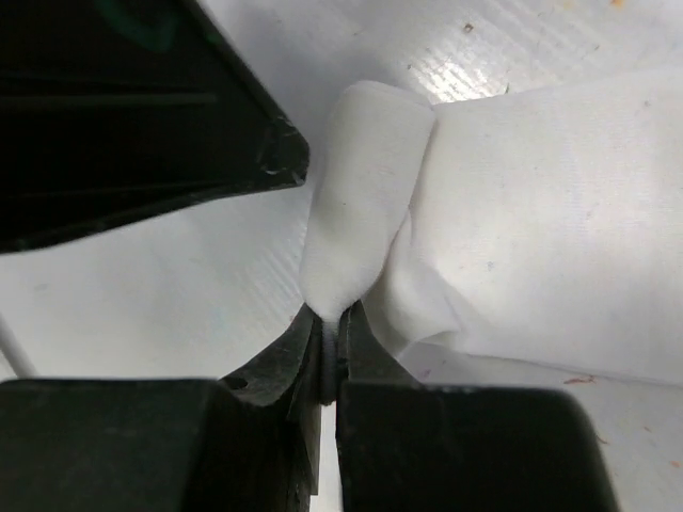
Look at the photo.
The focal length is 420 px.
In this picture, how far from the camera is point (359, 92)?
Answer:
That's 13.6cm.
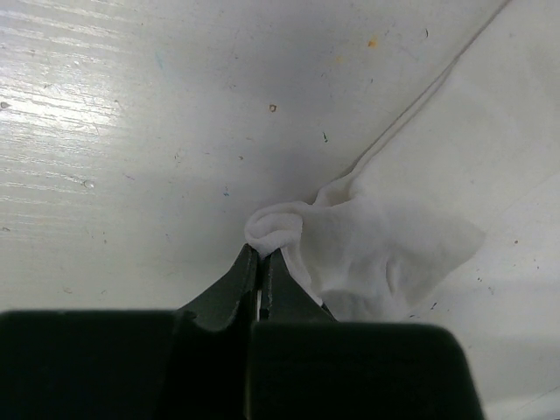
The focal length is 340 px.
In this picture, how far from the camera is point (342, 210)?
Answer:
That's 15.8cm.
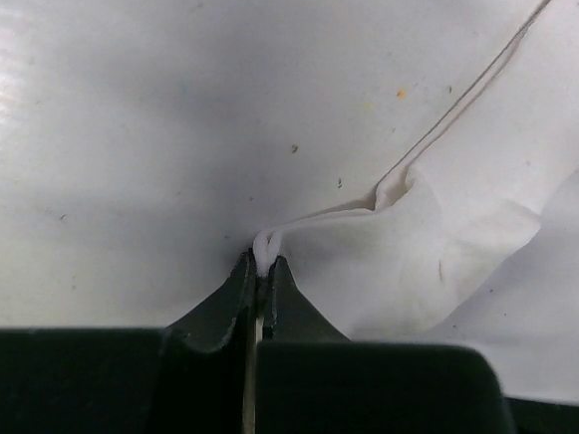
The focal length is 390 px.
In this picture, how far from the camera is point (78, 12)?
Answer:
That's 9.1cm.
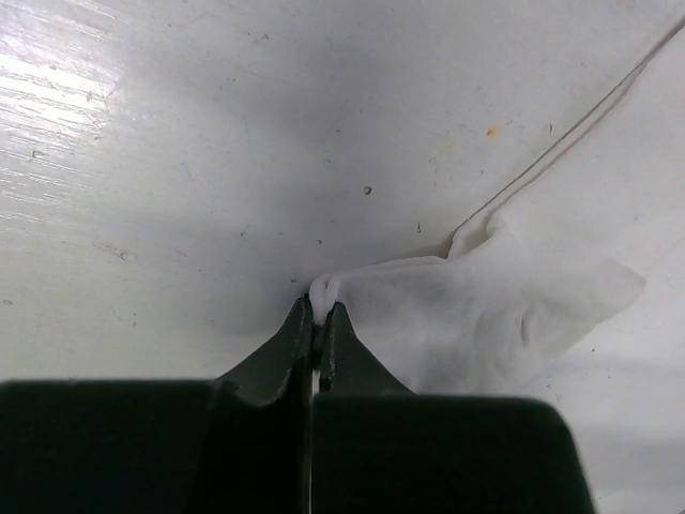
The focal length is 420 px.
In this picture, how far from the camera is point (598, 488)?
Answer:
That's 35.0cm.
